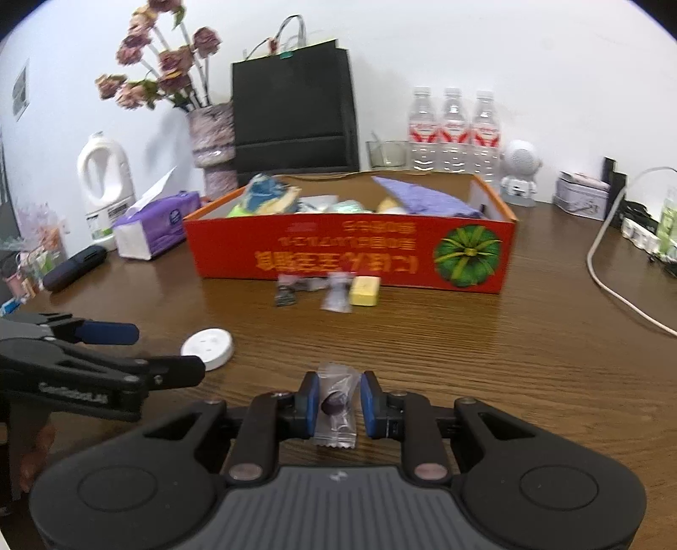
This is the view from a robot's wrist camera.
Question: Would a photo of the purple tissue pack taken from the same distance as one of the yellow block at pixel (365,287) show it smaller?
Answer: no

Question: If the image were mirrored left-to-right, which side would the purple tissue pack be on relative to the yellow block at pixel (365,287), right or left?
Answer: right

Question: If a bug swapped left and right in a detector, which object would it wrongly call the right one, the purple tissue pack or the yellow block at pixel (365,287)?
Answer: the purple tissue pack

Question: If the purple tissue pack rested centered on top of the yellow block at pixel (365,287), would it hide the yellow block at pixel (365,287) from a camera looking straight down?
Answer: yes

